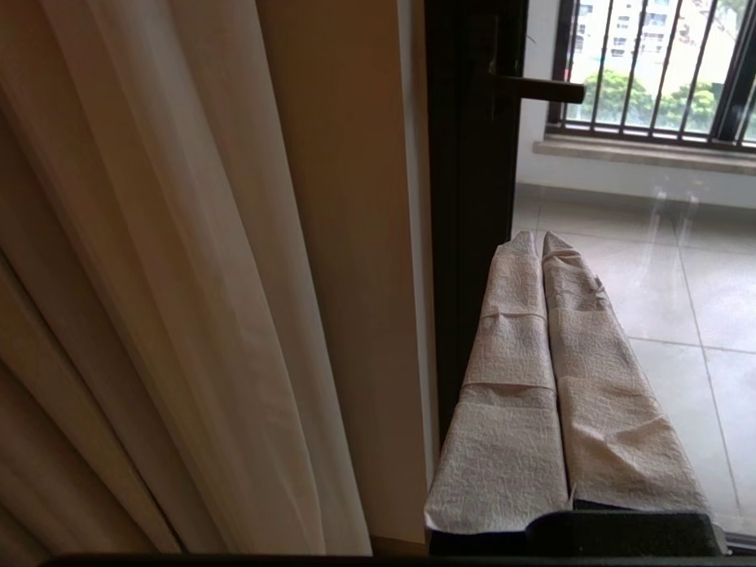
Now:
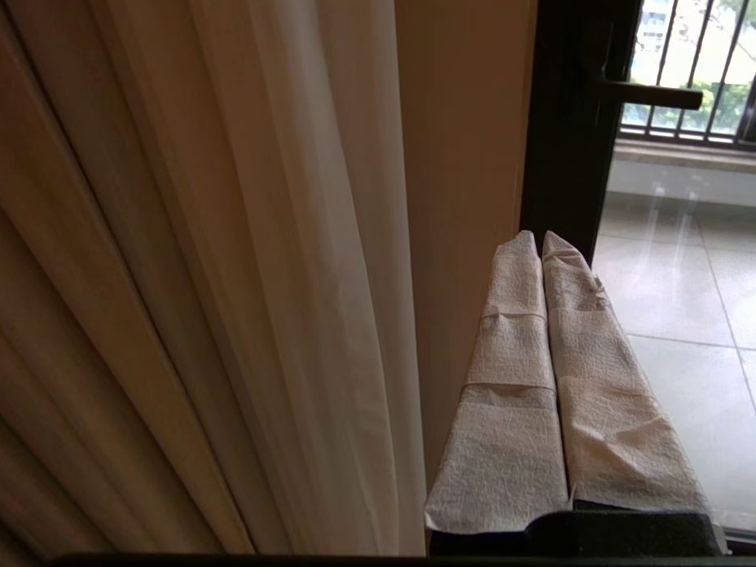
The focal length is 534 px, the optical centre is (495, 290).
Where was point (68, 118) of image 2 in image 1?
out of view
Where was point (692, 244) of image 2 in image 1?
[663, 243]
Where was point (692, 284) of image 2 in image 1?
[661, 283]
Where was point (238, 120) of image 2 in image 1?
[97, 115]
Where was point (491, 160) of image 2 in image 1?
[381, 155]
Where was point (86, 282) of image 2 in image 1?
out of view
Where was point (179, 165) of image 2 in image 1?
[52, 160]
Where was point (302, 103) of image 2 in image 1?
[158, 98]
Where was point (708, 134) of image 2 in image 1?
[681, 133]
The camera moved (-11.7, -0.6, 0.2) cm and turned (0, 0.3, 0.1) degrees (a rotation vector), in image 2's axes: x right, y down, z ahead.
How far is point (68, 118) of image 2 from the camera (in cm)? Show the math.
Same point in image 1: out of view, so can't triangulate
Depth ≈ 42.0 cm
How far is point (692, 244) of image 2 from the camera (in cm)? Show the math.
Same point in image 1: (663, 243)
Lens distortion: small
Corrected for the turn = (663, 243) rotated by (0, -0.3, -0.1) degrees = (660, 243)
Disparity in x = 660 - 692 = -32 px
Pixels from centre = 660 - 495 = 165 px
Depth = (focal length * move right - pixels from centre * move ahead) / disparity = (534 * (-11.7) - 165 * 0.2) / (-32) = (-6247.8 - 33) / (-32) = -6280.8 / (-32) = 196.3 cm
